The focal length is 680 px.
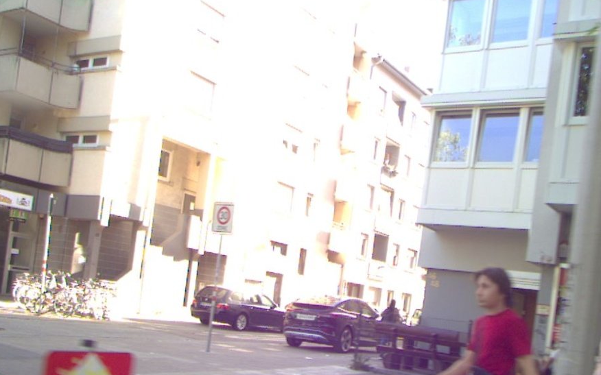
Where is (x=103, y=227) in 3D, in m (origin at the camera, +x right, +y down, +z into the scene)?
(-6.80, 1.37, 23.52)

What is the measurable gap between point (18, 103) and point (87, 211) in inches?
195

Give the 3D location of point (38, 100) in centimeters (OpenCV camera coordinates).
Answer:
(-899, -280, 2402)

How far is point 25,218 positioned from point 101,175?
3121mm

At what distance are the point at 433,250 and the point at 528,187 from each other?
3.18m

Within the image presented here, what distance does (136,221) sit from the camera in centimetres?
2498

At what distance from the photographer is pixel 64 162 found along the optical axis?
79.8 ft

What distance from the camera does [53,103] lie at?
2451cm

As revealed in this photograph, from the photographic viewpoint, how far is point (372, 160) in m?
40.1

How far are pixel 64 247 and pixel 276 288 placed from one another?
11.3 metres

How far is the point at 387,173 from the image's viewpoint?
136ft

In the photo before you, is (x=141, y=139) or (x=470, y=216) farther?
(x=141, y=139)

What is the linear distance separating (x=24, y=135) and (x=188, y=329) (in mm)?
8707

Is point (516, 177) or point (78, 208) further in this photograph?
point (78, 208)

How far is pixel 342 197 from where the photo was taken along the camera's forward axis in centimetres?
3668

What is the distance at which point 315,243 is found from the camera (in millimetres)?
35044

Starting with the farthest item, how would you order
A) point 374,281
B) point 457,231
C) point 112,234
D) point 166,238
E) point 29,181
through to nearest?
point 374,281, point 166,238, point 112,234, point 29,181, point 457,231

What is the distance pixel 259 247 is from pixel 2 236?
36.7ft

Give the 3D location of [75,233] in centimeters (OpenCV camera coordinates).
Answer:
(-804, 160, 2432)

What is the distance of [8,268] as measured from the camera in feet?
78.2

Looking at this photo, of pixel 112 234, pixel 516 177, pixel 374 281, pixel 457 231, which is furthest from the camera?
pixel 374 281

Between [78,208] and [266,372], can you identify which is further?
[78,208]

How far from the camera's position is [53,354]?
35.8 feet
